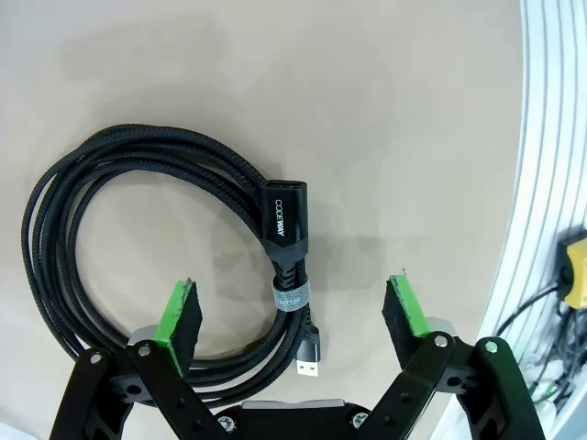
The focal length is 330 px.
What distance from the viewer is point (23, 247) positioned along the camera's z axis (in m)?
0.137

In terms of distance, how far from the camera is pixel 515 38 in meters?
0.124

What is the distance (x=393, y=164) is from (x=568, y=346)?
48.4 centimetres

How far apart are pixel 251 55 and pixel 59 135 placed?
0.101 meters

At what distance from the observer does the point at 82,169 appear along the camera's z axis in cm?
13.0

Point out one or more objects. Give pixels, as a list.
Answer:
- banded black braided cable coil (280, 221)

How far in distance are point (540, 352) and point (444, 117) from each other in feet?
1.621

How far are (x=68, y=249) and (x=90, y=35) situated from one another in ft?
0.358

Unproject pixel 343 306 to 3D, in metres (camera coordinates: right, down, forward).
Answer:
(0.027, 0.043, 0.171)

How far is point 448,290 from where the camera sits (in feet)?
0.563

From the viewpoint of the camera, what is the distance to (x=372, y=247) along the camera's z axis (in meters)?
0.159

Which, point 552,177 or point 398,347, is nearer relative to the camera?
point 398,347

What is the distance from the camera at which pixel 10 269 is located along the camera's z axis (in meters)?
0.153

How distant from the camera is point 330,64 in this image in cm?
12.9

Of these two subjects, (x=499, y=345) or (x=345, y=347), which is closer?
(x=499, y=345)

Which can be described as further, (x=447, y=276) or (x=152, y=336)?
(x=447, y=276)

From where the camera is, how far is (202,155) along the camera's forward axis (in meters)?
0.134

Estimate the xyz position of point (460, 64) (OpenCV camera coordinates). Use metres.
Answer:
(0.079, -0.075, 0.130)
